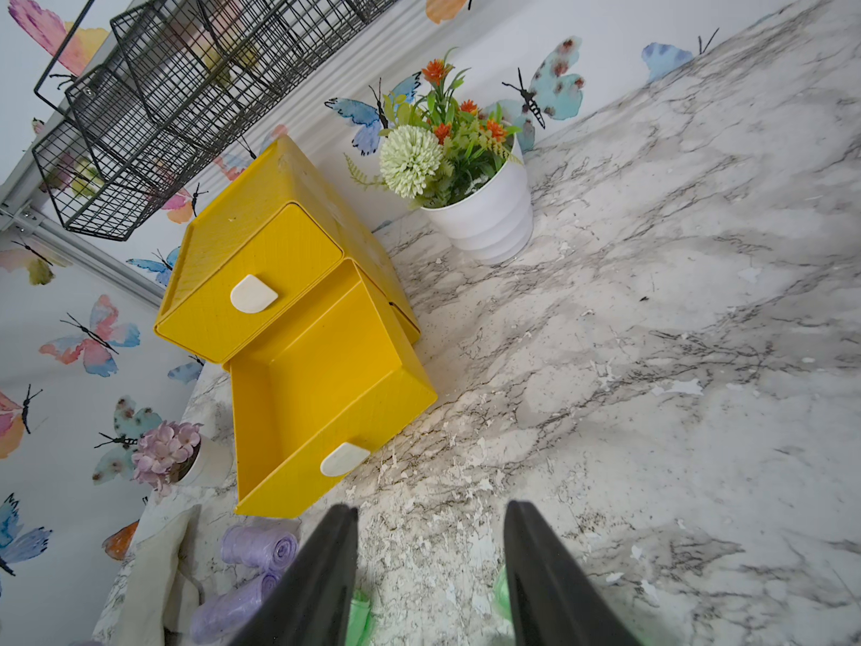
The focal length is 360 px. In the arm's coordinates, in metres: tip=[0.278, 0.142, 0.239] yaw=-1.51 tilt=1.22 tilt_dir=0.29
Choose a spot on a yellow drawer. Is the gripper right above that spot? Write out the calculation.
Yellow drawer: at (315, 380)
Spot straight below the gripper: (602, 602)
Error right in the image ≈ -0.231 m
Error up in the image ≈ 0.188 m
Image right, in the arm's axes = (cos(yaw), sin(yaw)) = (cos(-1.51), sin(-1.51)) = (0.061, -0.998)
Image up, in the arm's axes = (-sin(yaw), cos(yaw)) = (0.998, 0.061)
Move = error right × image right + error up × image up = -0.231 × (0.061, -0.998) + 0.188 × (0.998, 0.061) = (0.174, 0.242) m
Goal = tip + move = (0.278, 0.142) + (0.174, 0.242) = (0.452, 0.384) m
Distance to move = √(0.174² + 0.242²) = 0.298 m
Lined up (within 0.02 m)? 0.298 ≥ 0.02, so no
